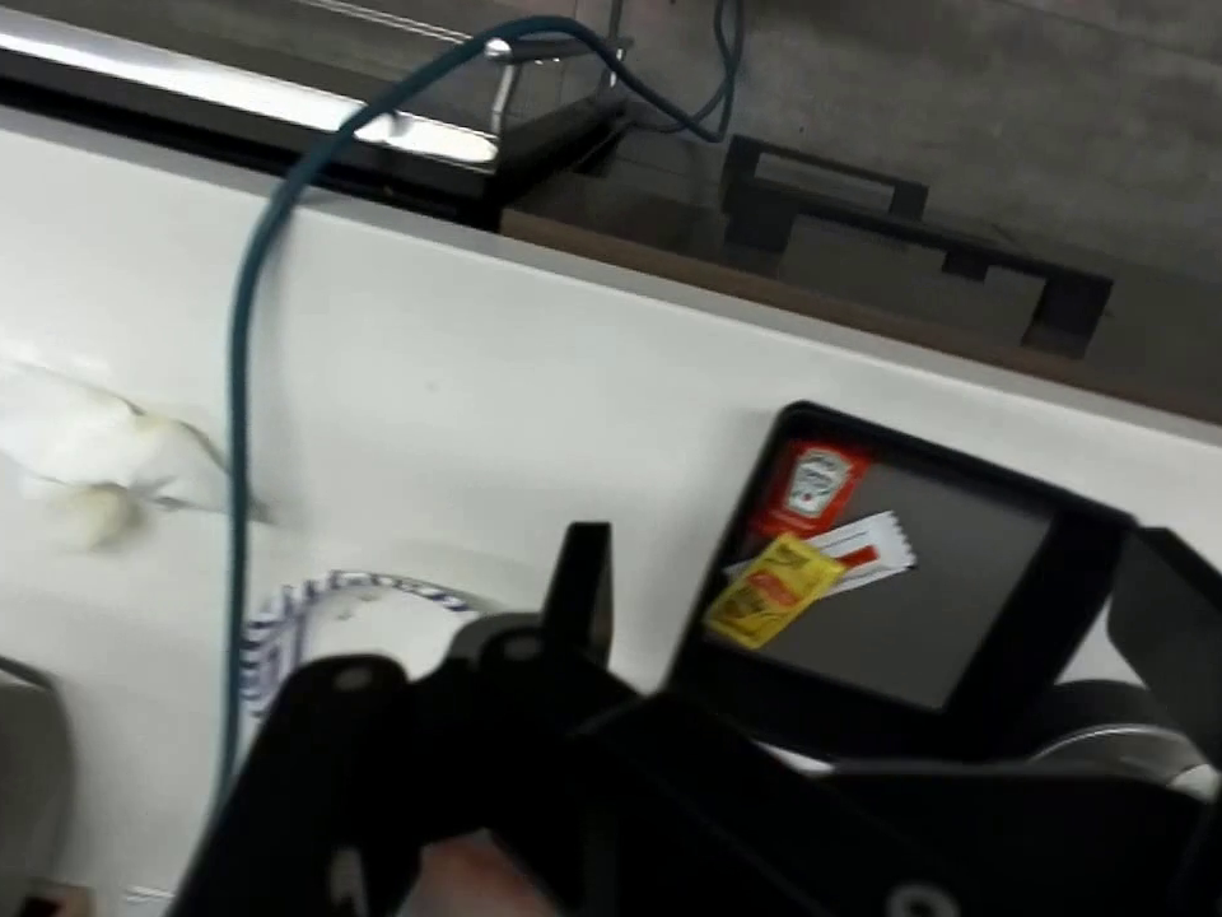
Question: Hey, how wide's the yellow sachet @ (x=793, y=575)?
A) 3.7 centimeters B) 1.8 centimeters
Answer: A)

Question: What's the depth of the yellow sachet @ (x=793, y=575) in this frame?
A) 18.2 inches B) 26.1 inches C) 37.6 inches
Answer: A)

